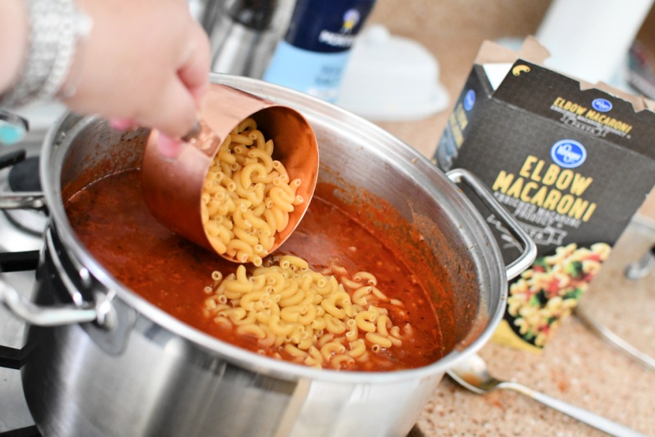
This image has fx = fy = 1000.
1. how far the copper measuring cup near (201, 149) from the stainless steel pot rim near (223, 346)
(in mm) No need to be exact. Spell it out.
One hundred forty-five millimetres
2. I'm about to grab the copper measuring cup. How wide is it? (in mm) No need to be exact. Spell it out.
Ninety-six millimetres
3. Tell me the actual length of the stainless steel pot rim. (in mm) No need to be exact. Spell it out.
Two hundred twenty-seven millimetres
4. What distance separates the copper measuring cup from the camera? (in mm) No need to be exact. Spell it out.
Five hundred seventy-three millimetres
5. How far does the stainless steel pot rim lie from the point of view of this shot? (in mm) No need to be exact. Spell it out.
Four hundred sixty-nine millimetres
